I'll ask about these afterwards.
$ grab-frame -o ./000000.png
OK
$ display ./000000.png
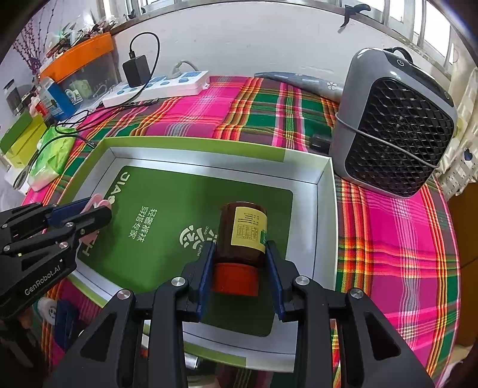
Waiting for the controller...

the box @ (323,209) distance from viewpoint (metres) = 0.126
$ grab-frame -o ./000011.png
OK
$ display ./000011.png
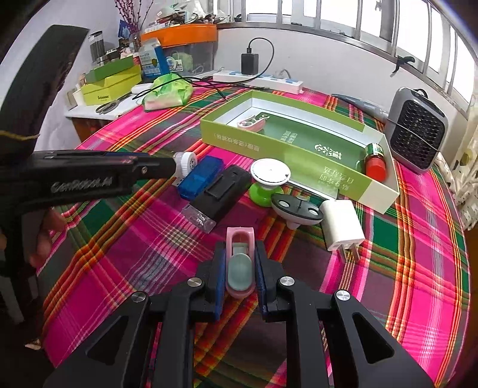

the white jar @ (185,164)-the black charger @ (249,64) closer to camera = white jar
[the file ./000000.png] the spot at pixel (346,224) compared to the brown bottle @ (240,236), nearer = brown bottle @ (240,236)
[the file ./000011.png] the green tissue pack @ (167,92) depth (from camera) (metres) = 0.293
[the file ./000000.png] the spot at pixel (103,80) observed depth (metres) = 0.372
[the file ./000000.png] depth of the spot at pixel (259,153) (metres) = 0.144
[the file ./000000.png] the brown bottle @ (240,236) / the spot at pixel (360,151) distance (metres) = 0.115
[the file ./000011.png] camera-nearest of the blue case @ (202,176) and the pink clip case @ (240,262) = pink clip case
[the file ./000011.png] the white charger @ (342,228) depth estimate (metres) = 0.126
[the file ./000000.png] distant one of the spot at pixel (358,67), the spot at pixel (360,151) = spot at pixel (360,151)
